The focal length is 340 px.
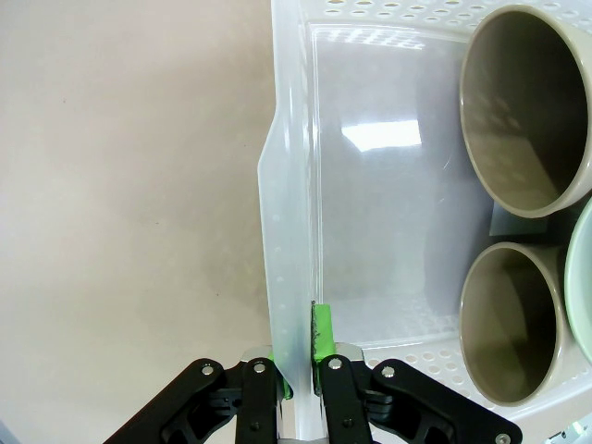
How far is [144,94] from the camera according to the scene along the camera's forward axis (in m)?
0.145

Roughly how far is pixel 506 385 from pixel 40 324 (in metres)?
0.313

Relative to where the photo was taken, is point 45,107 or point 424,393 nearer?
point 424,393

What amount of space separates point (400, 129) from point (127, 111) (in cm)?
13.8

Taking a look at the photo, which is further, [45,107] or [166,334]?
[166,334]

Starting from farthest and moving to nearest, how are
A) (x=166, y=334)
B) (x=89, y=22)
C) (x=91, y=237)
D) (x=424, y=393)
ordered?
(x=166, y=334) → (x=91, y=237) → (x=89, y=22) → (x=424, y=393)

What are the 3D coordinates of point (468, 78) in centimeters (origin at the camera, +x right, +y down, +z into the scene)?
(8.7, -7.5, 14.2)

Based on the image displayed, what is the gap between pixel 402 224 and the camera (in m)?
0.175

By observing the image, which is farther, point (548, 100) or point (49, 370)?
point (49, 370)

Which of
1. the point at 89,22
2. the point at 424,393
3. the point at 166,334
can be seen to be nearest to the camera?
the point at 424,393

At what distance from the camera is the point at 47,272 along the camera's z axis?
0.179 m

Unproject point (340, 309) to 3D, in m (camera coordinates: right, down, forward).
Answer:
(0.026, 0.048, 0.191)

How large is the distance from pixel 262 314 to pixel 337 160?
0.097m

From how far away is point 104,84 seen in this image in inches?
5.60

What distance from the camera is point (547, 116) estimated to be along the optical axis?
0.446 feet

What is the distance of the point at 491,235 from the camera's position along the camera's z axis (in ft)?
0.577

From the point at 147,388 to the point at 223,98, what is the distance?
0.674 ft

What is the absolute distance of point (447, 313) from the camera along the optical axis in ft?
0.633

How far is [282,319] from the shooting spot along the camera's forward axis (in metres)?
0.106

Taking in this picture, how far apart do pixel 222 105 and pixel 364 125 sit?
70mm

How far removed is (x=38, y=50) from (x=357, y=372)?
22.5cm

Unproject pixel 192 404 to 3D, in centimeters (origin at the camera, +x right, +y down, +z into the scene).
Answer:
(-3.0, 5.2, 8.6)

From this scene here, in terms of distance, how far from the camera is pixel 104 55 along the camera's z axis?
0.449 feet
